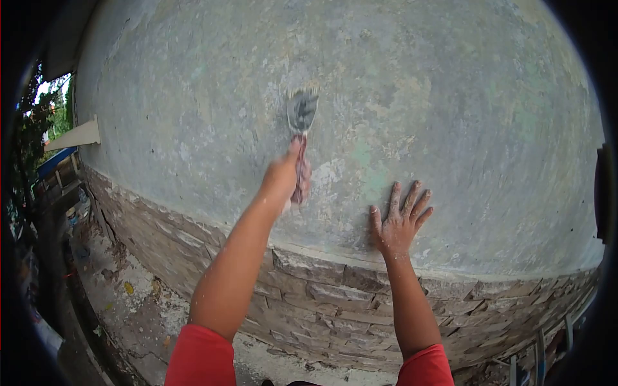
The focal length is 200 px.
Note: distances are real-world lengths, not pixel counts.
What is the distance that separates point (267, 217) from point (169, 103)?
0.492 m

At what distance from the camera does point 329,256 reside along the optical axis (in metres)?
0.480

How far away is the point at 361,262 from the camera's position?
46.1cm

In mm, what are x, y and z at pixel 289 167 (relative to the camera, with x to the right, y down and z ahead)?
(-29, -40, 290)

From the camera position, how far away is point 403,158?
330 mm

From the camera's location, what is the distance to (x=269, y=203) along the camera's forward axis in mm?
273

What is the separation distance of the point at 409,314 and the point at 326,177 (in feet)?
1.036

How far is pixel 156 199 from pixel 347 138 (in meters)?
0.812

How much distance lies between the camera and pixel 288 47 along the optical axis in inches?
11.54

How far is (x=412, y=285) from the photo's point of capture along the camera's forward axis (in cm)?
30.8

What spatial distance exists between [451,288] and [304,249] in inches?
16.76

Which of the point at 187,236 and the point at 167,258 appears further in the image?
the point at 167,258

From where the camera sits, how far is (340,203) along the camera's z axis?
414 mm

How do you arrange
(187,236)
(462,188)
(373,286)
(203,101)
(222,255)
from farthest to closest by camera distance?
(187,236), (373,286), (203,101), (462,188), (222,255)

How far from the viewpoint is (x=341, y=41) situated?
0.860 ft

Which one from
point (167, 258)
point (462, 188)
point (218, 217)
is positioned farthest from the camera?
point (167, 258)

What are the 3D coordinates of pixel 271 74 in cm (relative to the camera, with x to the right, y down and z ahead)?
(-7.2, -23.2, 32.8)

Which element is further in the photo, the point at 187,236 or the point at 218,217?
the point at 187,236

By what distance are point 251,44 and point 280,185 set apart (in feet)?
0.992

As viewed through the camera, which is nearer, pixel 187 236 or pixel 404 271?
pixel 404 271

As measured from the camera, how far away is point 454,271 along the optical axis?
39.5cm

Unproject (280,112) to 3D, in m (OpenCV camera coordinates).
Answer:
(-0.056, -0.158, 0.362)

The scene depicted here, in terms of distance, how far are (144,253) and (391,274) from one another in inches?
72.98
